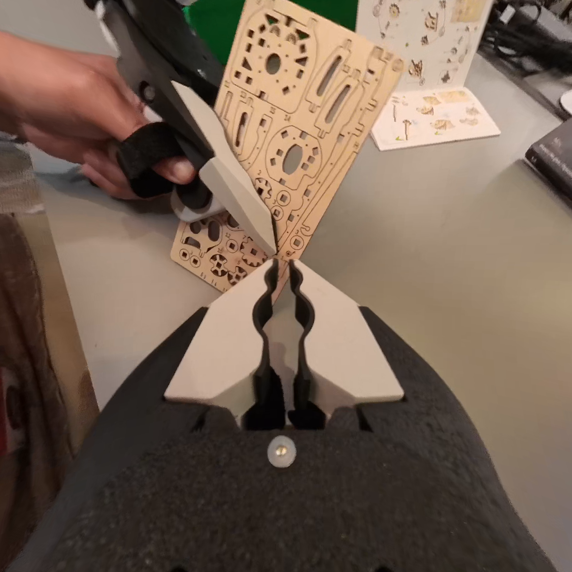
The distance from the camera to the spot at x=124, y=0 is 10.9 cm.
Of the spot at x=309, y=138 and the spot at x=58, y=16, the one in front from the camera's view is the spot at x=309, y=138.
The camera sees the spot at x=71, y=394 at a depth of 17.4 cm.
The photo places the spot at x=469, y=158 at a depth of 27.1 cm.
